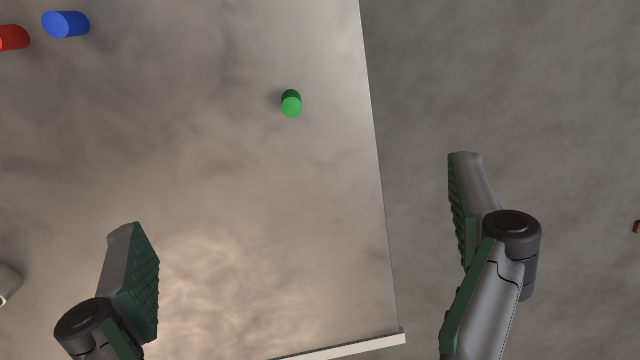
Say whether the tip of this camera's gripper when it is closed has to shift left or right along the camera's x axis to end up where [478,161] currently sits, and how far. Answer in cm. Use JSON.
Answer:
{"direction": "right", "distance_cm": 7.5}

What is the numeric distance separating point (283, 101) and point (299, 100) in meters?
0.015

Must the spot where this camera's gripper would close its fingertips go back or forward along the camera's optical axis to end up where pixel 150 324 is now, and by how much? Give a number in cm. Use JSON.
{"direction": "back", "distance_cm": 3.7}

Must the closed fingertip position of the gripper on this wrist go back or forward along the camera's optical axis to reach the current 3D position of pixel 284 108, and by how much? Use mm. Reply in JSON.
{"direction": "forward", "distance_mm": 159}

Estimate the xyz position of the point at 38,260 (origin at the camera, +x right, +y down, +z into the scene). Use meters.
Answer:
(-0.336, 0.096, 0.407)

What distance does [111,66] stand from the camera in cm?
32.0

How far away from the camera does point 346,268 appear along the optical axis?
1.500ft

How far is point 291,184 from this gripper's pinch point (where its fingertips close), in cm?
23.7

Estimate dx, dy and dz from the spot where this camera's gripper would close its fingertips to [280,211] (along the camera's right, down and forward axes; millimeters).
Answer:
(-37, 24, 250)

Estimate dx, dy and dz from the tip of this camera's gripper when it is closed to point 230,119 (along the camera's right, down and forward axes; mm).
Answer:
(-82, -76, 195)

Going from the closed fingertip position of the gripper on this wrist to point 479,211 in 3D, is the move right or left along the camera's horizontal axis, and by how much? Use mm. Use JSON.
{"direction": "right", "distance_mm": 61}

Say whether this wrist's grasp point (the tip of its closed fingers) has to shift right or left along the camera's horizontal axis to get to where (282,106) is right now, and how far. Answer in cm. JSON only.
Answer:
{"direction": "left", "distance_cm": 2.5}

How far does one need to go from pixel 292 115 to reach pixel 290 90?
3.4 cm

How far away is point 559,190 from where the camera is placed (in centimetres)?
141.9

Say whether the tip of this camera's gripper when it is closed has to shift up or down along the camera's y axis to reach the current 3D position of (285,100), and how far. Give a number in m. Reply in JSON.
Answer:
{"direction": "up", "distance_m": 0.086}

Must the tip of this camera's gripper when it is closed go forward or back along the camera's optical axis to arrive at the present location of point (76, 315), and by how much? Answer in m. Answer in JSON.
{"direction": "back", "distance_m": 0.055}

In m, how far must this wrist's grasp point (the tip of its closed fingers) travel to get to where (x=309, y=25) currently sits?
0.226

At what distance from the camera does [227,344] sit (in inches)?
19.75

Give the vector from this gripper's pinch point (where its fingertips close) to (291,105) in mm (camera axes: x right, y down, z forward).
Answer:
(-16, -82, 158)

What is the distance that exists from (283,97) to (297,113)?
0.87 inches
